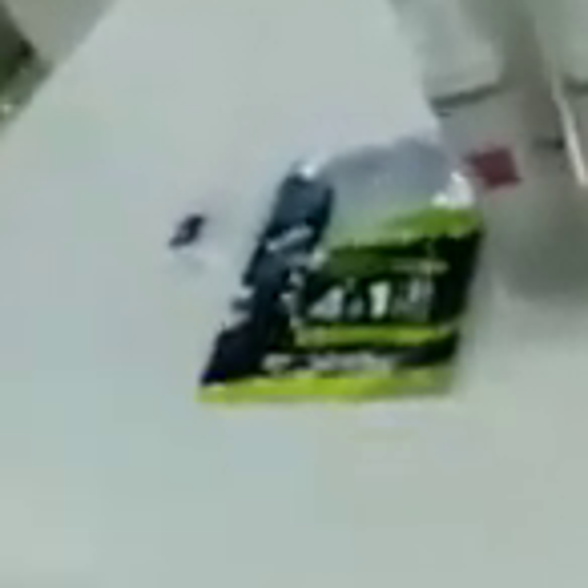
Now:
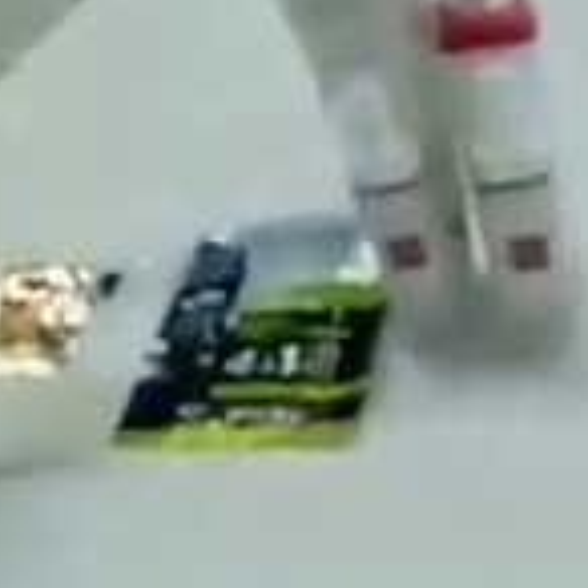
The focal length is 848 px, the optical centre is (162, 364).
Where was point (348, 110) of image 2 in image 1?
[421, 17]
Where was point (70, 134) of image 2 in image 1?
[157, 77]
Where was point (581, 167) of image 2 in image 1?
out of view
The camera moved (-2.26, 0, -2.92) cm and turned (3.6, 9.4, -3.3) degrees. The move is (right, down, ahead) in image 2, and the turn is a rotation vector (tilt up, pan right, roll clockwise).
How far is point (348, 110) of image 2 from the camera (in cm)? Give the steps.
In image 1: (421, 17)
Lens distortion: too large to triangulate
Estimated depth ≈ 28.6 cm
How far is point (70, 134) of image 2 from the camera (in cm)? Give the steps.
In image 1: (157, 77)
Lens distortion: too large to triangulate
Estimated depth ≈ 68.2 cm
